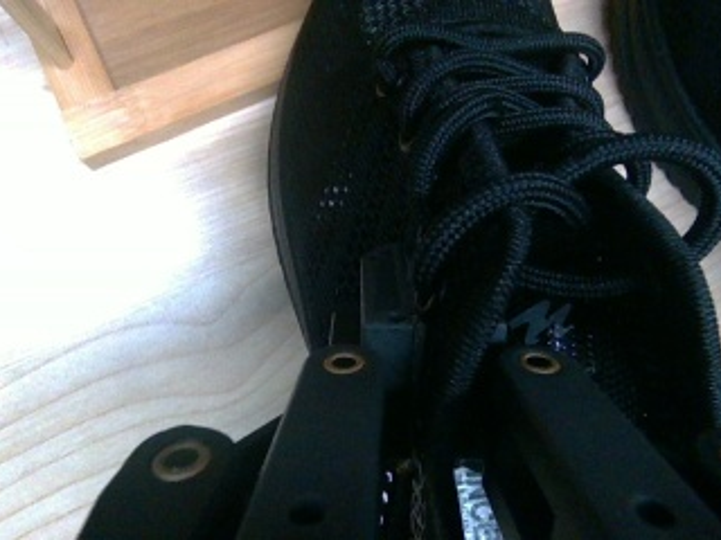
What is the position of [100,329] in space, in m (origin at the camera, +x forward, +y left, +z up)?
(0.173, 0.092, -0.021)

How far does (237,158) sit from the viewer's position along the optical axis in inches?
7.40

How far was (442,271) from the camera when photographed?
0.088 metres

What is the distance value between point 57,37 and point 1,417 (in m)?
0.134

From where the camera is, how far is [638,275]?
9.0cm

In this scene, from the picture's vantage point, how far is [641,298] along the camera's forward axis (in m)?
0.090

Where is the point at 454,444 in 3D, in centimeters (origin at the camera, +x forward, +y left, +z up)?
(7.9, -1.5, -2.8)

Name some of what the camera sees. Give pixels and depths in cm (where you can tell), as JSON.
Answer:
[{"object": "three-tier wooden shoe rack", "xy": [147, 77], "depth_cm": 18.4}, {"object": "black lace-up shoe", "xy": [499, 136]}]

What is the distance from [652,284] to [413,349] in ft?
0.151

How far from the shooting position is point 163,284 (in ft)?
0.582

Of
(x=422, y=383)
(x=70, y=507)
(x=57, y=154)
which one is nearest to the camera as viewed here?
(x=422, y=383)

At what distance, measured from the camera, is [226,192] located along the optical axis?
18.5 centimetres

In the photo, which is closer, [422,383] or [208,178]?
[422,383]

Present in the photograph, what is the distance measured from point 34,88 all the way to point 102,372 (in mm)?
112

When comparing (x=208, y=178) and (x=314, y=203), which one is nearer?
(x=314, y=203)

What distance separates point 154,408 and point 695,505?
0.532 feet

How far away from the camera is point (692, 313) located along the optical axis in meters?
0.083

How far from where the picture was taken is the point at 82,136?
0.578 feet
